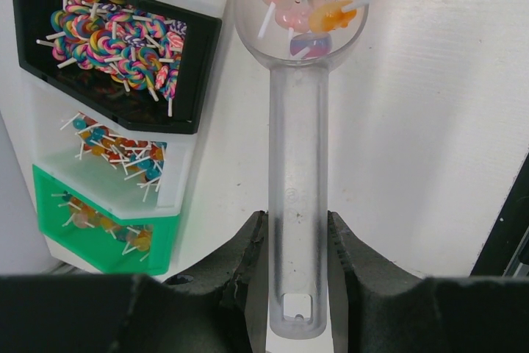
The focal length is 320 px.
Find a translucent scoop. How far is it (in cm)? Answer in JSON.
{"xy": [298, 33], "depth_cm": 13.6}
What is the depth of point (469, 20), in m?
0.24
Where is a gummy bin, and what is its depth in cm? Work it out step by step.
Location: (90, 243)
Edges: (37, 207), (170, 254)
Size in the image = sqrt((170 - 37)^2 + (254 - 207)^2) = 141 px
Real size ≈ 19.1 cm
Depth = focal length * real size / size in the image = 320 * 19.1 / 141 = 43.3 cm
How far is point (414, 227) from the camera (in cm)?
33.4
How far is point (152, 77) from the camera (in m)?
0.34
